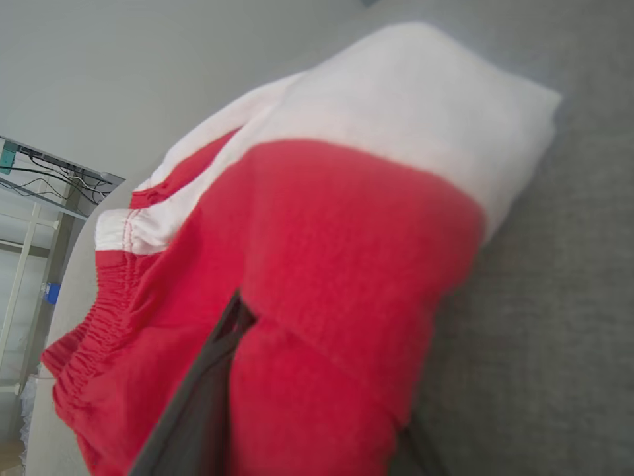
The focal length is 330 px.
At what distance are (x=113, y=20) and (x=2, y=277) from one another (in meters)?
1.923

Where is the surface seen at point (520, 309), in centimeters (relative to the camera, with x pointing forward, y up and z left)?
(6.8, -1.4, -4.1)

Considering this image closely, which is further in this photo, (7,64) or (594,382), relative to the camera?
(7,64)

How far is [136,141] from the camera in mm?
786

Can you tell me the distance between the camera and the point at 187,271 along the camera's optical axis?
6.03 inches

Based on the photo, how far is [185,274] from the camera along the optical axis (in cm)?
15.3

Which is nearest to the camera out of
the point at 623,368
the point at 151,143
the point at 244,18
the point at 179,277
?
the point at 623,368

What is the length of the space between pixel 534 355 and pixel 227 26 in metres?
0.535

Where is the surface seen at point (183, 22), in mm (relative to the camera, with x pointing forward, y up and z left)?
(460, 303, 187)

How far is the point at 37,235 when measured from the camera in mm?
1696

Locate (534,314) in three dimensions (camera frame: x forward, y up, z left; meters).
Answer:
(0.066, -0.015, -0.043)

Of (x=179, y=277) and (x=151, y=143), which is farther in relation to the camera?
(x=151, y=143)

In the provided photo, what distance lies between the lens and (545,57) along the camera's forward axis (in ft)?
0.284

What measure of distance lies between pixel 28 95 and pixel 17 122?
0.152m

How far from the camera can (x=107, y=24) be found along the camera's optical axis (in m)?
0.467

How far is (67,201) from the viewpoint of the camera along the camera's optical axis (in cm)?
141.1

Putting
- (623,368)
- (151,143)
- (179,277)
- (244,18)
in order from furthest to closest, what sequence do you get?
(151,143)
(244,18)
(179,277)
(623,368)

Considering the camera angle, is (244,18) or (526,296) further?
(244,18)

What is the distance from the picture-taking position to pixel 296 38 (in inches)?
18.60

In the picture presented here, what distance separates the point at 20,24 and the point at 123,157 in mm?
423

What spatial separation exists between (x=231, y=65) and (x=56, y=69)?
33.5 cm

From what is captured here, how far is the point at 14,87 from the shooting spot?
0.603 m

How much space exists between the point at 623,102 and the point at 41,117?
3.193 ft
